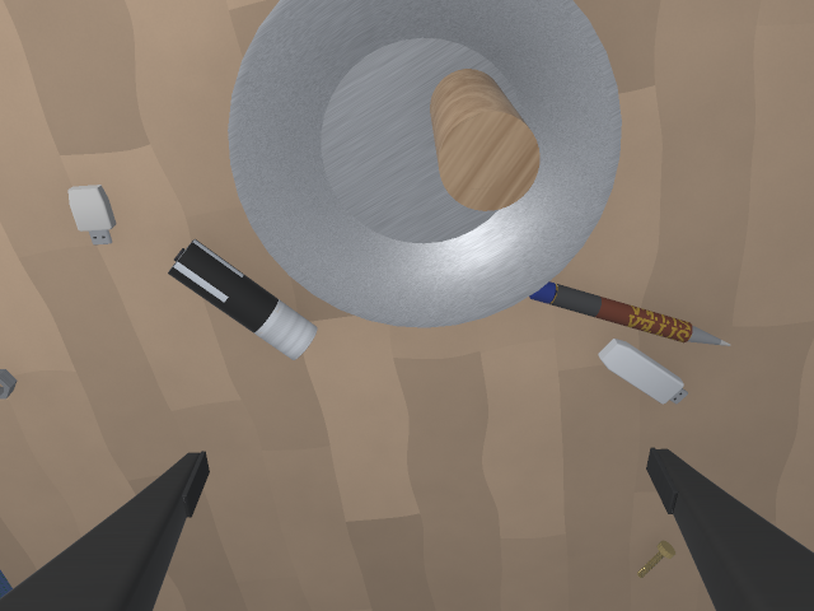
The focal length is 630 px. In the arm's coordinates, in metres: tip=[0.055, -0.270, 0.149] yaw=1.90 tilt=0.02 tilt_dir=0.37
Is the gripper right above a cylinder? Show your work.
Cylinder: pixel (481, 141)
Going straight down, the gripper lands at: (418, 249)
Offset right in the image: about 0.016 m
Offset up in the image: about 0.063 m
Image right, in the arm's axes = (cos(yaw), sin(yaw)) = (cos(1.90), sin(1.90)) = (-0.323, 0.946)
Image up, in the arm's axes = (-sin(yaw), cos(yaw)) = (-0.946, -0.323)
Move = offset right * image right + offset up * image up = 0.016 * (-0.323, 0.946) + 0.063 * (-0.946, -0.323) = (-0.065, -0.005) m
Target = tip + move = (0.055, -0.270) + (-0.065, -0.005) = (-0.010, -0.275) m
Distance to move = sqrt((-0.065)^2 + (-0.005)^2) = 0.065 m
Lined up (within 0.02 m)? 0.065 >= 0.02, so no
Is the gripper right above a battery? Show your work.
Battery: pixel (243, 299)
Going straight down, the gripper lands at: (418, 249)
Offset right in the image: about -0.073 m
Offset up in the image: about -0.017 m
Image right, in the arm's axes = (cos(yaw), sin(yaw)) = (cos(1.90), sin(1.90)) = (-0.323, 0.946)
Image up, in the arm's axes = (-sin(yaw), cos(yaw)) = (-0.946, -0.323)
Move = offset right * image right + offset up * image up = -0.073 * (-0.323, 0.946) + (-0.017) * (-0.946, -0.323) = (0.040, -0.064) m
Target = tip + move = (0.055, -0.270) + (0.040, -0.064) = (0.095, -0.334) m
Distance to move = sqrt(0.040^2 + (-0.064)^2) = 0.075 m
Lined up (within 0.02 m)? 0.075 >= 0.02, so no
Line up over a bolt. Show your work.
Bolt: pixel (663, 551)
Going straight down, the gripper lands at: (418, 249)
Offset right in the image: about 0.135 m
Offset up in the image: about -0.183 m
Image right, in the arm's axes = (cos(yaw), sin(yaw)) = (cos(1.90), sin(1.90)) = (-0.323, 0.946)
Image up, in the arm's axes = (-sin(yaw), cos(yaw)) = (-0.946, -0.323)
Move = offset right * image right + offset up * image up = 0.135 * (-0.323, 0.946) + (-0.183) * (-0.946, -0.323) = (0.130, 0.187) m
Target = tip + move = (0.055, -0.270) + (0.130, 0.187) = (0.185, -0.083) m
Distance to move = sqrt(0.130^2 + 0.187^2) = 0.228 m
Lined up to begin with (within 0.02 m)? 0.228 >= 0.02, so no
